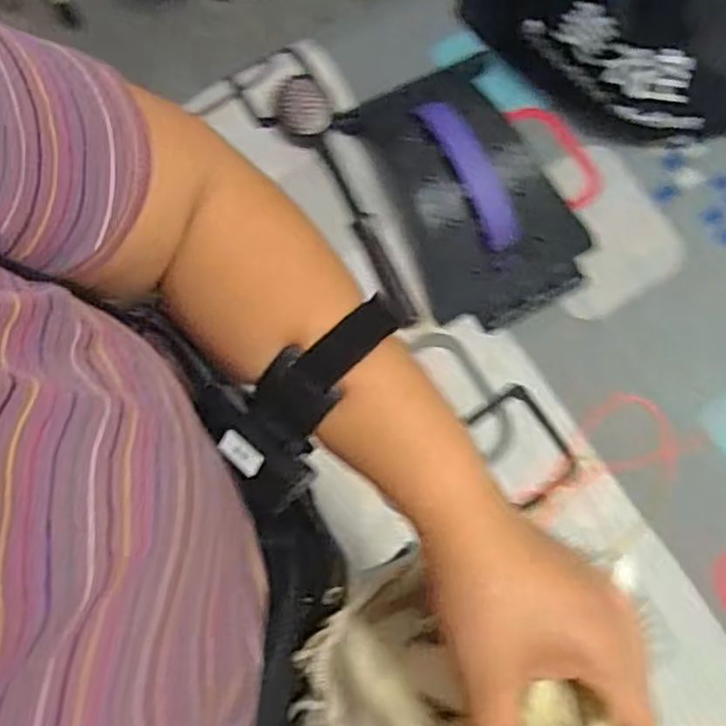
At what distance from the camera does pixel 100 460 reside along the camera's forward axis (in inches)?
8.58

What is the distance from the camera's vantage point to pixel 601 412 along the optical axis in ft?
2.807

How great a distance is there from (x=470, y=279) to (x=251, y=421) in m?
0.548

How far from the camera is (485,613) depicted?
12.52 inches

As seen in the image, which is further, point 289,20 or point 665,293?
point 289,20

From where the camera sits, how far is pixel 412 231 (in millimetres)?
857

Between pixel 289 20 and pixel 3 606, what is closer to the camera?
pixel 3 606

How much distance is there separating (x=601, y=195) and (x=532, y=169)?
0.395ft

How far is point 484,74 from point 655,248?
0.330 m

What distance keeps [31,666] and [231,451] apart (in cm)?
17.1

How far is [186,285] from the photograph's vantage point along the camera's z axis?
1.100ft

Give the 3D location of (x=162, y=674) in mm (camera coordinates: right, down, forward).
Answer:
(-68, 105, 255)

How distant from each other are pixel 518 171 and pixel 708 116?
24.9cm

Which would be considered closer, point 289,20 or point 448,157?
point 448,157

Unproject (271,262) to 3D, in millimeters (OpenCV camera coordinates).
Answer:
(-43, -49, 333)

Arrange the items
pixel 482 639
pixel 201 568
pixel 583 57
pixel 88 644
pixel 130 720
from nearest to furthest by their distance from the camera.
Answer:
pixel 88 644
pixel 130 720
pixel 201 568
pixel 482 639
pixel 583 57

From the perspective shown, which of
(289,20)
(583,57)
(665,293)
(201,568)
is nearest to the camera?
(201,568)

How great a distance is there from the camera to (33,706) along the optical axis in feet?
0.658

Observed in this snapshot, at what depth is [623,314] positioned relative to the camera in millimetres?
877

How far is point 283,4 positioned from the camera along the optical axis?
1624 mm

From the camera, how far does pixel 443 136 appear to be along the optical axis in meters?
0.834

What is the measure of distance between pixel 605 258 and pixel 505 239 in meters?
0.137

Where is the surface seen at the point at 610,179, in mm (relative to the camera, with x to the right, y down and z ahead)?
(332, -247, 902)
